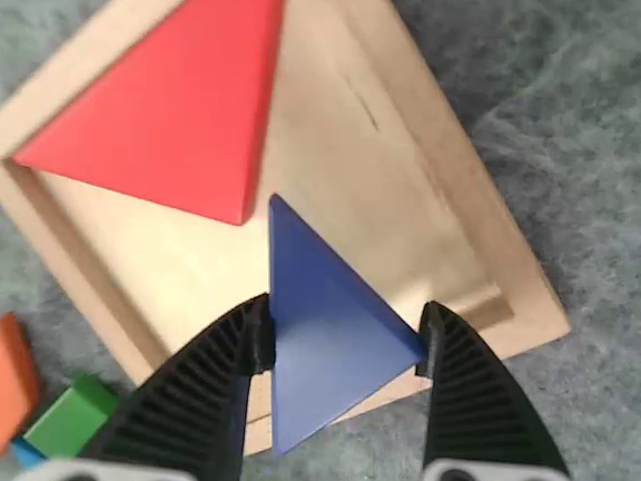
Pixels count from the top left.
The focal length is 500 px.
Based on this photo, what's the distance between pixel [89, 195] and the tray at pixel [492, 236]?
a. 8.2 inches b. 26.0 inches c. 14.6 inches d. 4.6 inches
d

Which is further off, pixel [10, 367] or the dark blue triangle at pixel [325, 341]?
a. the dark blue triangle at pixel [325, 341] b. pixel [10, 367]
b

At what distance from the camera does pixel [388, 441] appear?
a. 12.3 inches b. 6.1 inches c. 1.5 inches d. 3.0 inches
b

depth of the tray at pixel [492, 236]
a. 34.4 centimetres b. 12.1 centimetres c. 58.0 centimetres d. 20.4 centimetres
b

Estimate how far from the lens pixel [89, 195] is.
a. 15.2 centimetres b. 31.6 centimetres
a

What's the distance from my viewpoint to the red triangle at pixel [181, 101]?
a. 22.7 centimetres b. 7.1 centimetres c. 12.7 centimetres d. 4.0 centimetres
c

